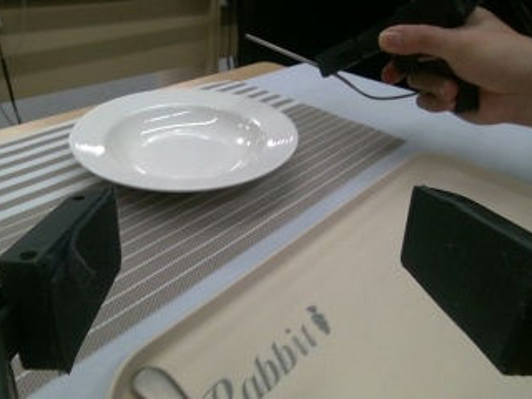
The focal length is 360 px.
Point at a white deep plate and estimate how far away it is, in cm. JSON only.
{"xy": [172, 140], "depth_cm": 38.5}
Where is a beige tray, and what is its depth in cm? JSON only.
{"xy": [394, 353], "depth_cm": 19.9}
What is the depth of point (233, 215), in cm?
29.7
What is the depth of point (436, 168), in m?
0.363
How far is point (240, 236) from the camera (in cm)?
27.6
